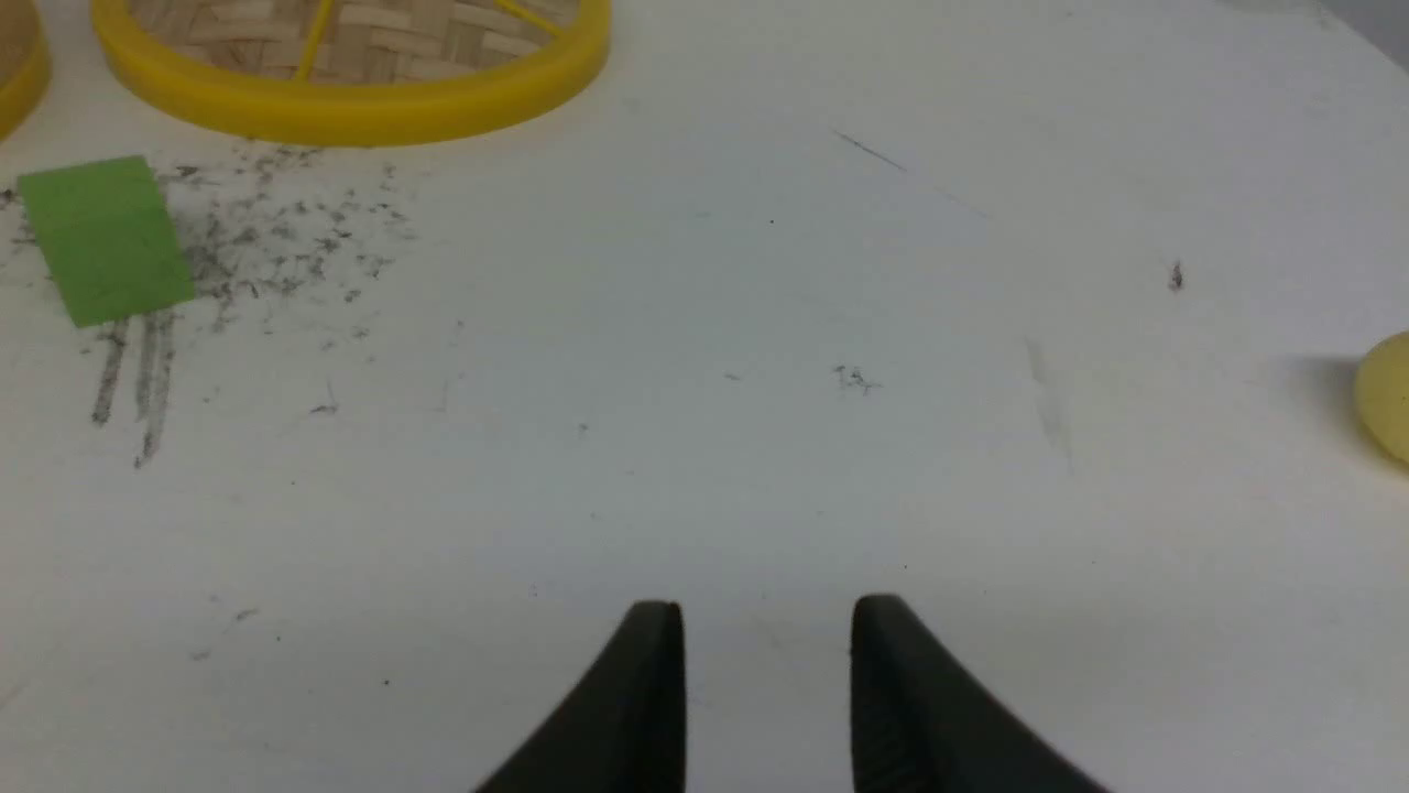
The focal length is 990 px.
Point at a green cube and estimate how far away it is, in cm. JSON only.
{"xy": [105, 236], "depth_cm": 25.8}
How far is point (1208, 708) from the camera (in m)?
0.229
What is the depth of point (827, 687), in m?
0.223
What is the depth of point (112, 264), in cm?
26.5
